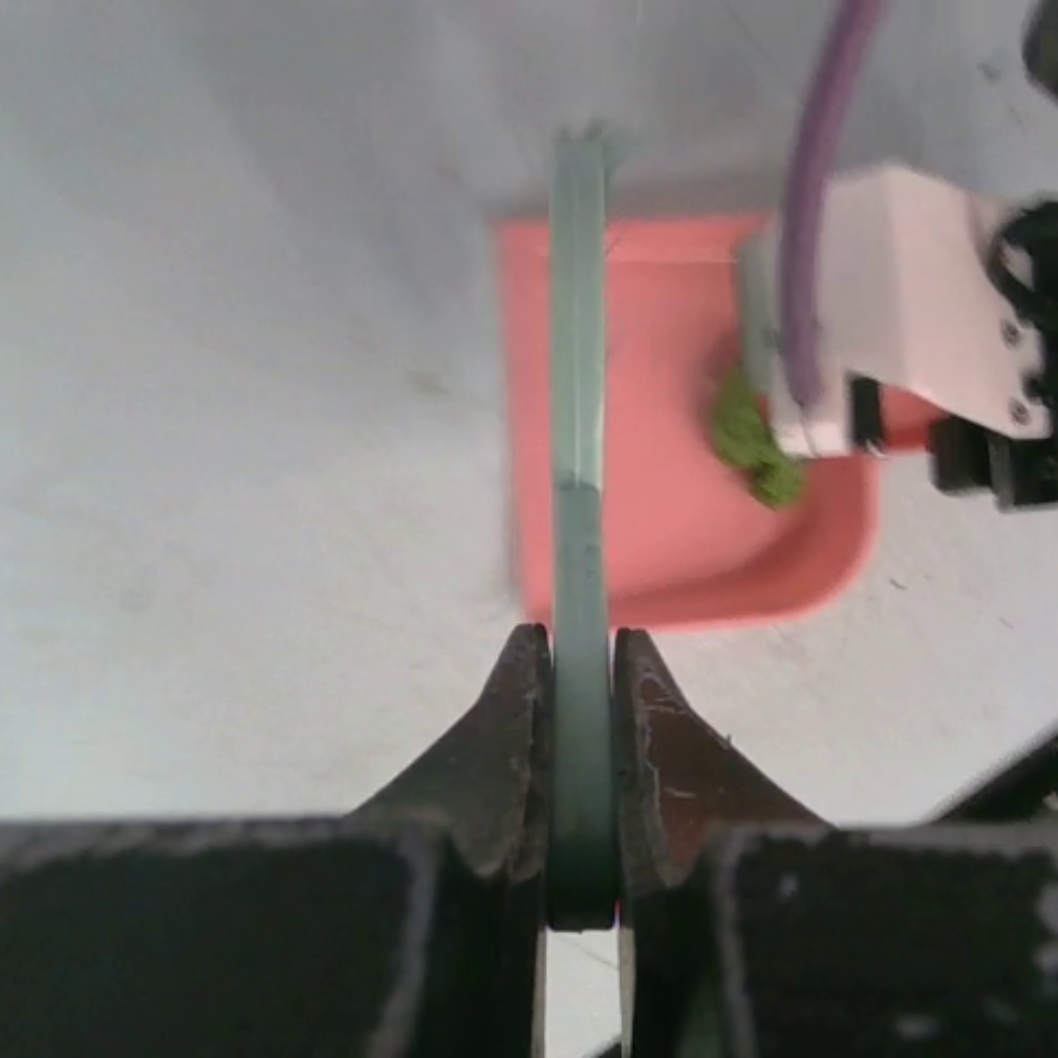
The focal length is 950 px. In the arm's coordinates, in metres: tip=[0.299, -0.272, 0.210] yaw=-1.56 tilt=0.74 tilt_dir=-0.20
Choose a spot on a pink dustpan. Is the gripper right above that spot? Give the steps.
Pink dustpan: at (721, 563)
Where the gripper would land: (496, 493)
Gap right in the image ≈ 0.086 m
Gap up in the image ≈ -0.029 m
Image right, in the arm's axes = (cos(yaw), sin(yaw)) = (cos(-1.56), sin(-1.56)) = (0.011, -1.000)
Image up, in the arm's axes = (-sin(yaw), cos(yaw)) = (1.000, 0.011)
Move = gap right × image right + gap up × image up = 0.086 × (0.011, -1.000) + (-0.029) × (1.000, 0.011) = (-0.028, -0.086) m
New position = tip + move = (0.299, -0.272) + (-0.028, -0.086) = (0.271, -0.358) m
Distance to move = √((-0.028)² + (-0.086)²) = 0.090 m
Lined up (within 0.02 m)? 0.090 ≥ 0.02, so no
